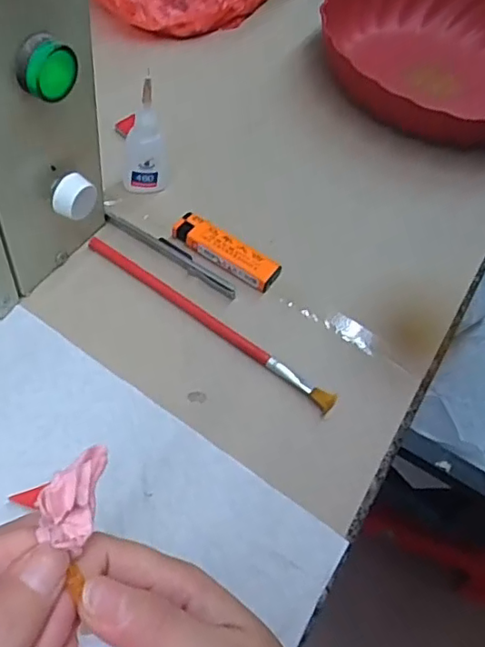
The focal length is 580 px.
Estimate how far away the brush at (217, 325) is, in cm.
37.8
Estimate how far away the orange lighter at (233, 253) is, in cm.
40.8
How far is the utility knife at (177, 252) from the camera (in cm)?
40.8
